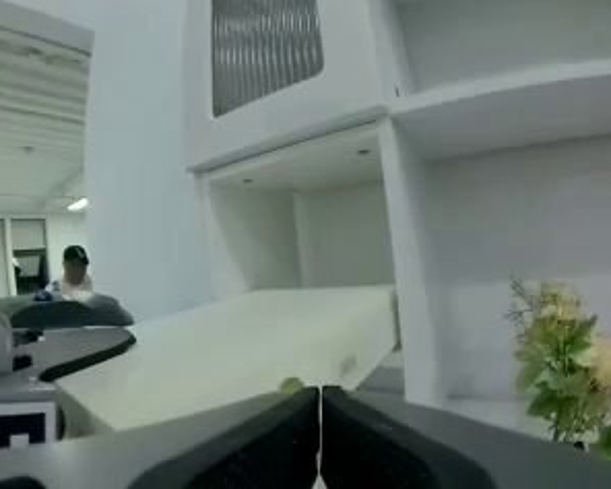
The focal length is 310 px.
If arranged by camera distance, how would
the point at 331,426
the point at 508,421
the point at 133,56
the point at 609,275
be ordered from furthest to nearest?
the point at 133,56
the point at 508,421
the point at 609,275
the point at 331,426

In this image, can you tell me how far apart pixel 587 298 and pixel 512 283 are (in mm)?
120

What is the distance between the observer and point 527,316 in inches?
11.81

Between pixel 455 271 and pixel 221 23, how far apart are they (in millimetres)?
526

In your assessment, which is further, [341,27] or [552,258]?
[552,258]

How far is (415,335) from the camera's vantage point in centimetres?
29.5

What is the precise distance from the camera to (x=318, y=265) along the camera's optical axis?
0.60m

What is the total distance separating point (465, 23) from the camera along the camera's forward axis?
1.406 ft

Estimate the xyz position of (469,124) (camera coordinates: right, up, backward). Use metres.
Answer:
(0.187, 0.138, -0.315)

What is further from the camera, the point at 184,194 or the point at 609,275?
the point at 184,194

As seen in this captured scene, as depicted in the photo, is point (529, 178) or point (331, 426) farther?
point (529, 178)

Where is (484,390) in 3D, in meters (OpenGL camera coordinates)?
(0.298, -0.252, -0.454)

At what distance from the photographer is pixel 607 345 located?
236 mm

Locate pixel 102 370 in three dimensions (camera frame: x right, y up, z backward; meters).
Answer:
(-0.123, -0.076, -0.165)

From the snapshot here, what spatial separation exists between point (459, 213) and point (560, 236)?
0.16m

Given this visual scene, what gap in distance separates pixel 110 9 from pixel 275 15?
4.682 feet

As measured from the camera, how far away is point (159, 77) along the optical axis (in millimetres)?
875

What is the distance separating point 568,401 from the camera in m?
0.25

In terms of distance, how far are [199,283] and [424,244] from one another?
0.63 meters

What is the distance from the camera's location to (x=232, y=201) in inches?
18.15

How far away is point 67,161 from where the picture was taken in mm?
2849

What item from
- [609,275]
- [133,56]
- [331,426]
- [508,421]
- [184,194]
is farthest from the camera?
[133,56]

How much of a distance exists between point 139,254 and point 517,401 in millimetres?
1077
